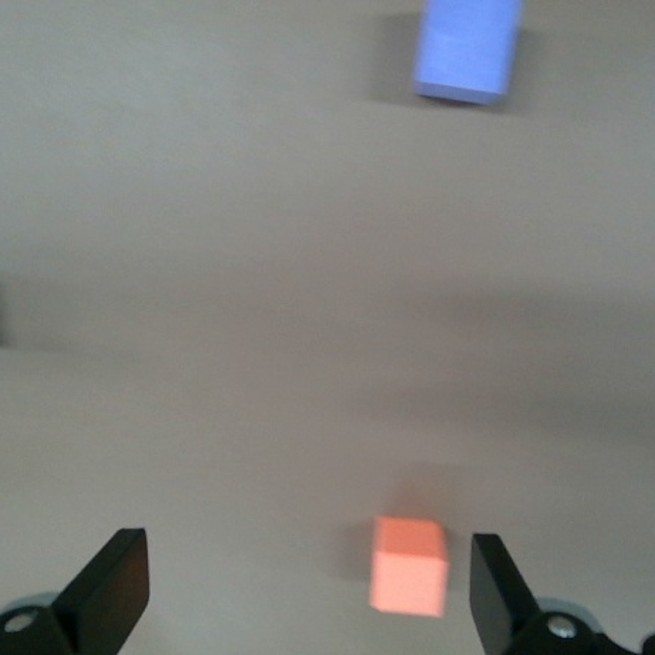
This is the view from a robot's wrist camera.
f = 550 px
To drag a selection box from the center of the orange block near (408, 564) to the center of the purple block near (469, 50) in top-origin pixel coordinates, would the y displacement be positive or negative?
Negative.
Reading the photo right to left like a line of Arabic text, do you come to the purple block near (469, 50) after or before the photo's centre?
Before.
Measuring x from the photo's centre, increasing to the left, is the purple block near (469, 50)'s horizontal error negative or positive?
Negative.
